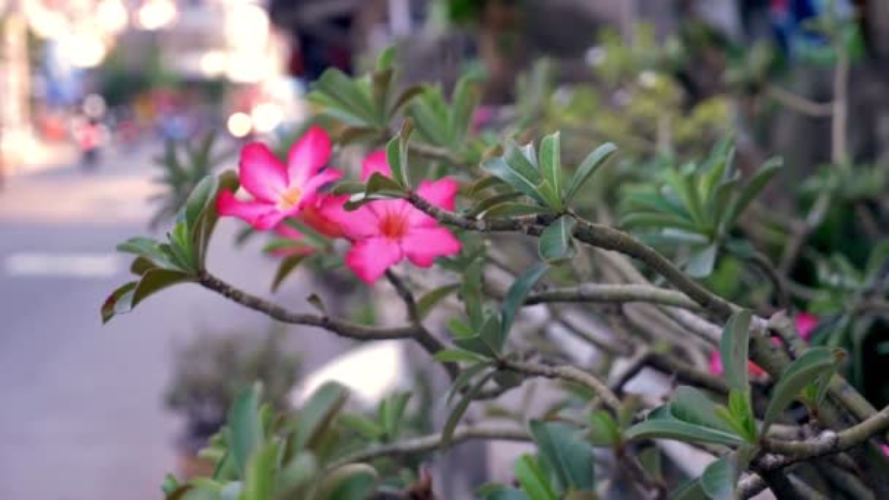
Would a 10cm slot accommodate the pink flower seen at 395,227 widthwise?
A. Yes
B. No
A
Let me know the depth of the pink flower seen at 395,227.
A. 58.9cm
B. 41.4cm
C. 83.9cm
C
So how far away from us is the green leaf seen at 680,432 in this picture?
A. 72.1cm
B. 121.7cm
A
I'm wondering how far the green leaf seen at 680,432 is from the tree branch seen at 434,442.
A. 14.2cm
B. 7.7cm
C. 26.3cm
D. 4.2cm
C
